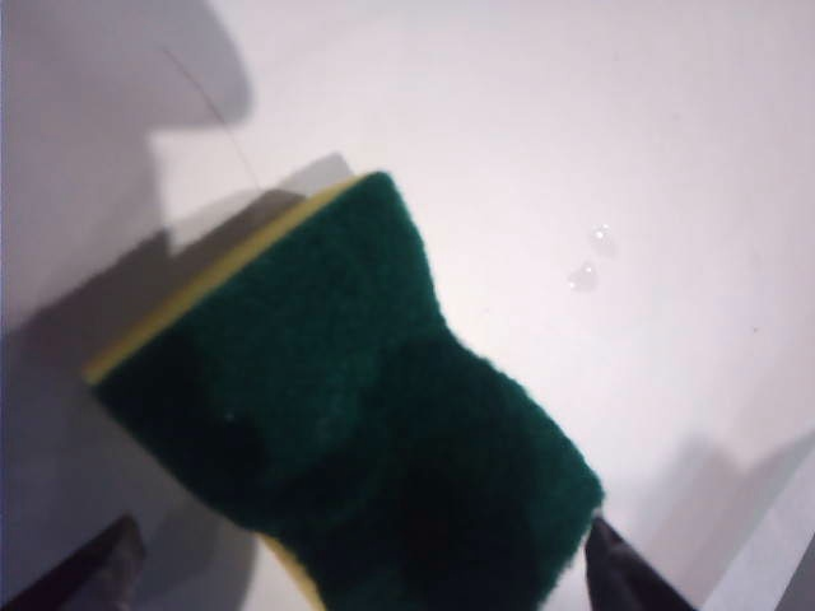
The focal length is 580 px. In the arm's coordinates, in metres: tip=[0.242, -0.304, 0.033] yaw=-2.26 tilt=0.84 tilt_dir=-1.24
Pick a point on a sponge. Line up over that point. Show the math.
Sponge: pixel (301, 385)
Spot straight below the gripper: (321, 519)
Gap right in the image ~ -0.008 m
Gap up in the image ~ 0.025 m
Image right, in the arm's axes = (cos(yaw), sin(yaw)) = (cos(-2.26), sin(-2.26)) = (-0.636, -0.772)
Image up, in the arm's axes = (-sin(yaw), cos(yaw)) = (0.772, -0.636)
Move = gap right * image right + gap up * image up = -0.008 * (-0.636, -0.772) + 0.025 * (0.772, -0.636) = (0.024, -0.010) m
New position = tip + move = (0.242, -0.304) + (0.024, -0.010) = (0.266, -0.314) m
Distance to move = sqrt(0.024**2 + (-0.010)**2) = 0.026 m
Lined up to begin with (within 0.02 m)? 0.026 >= 0.02, so no
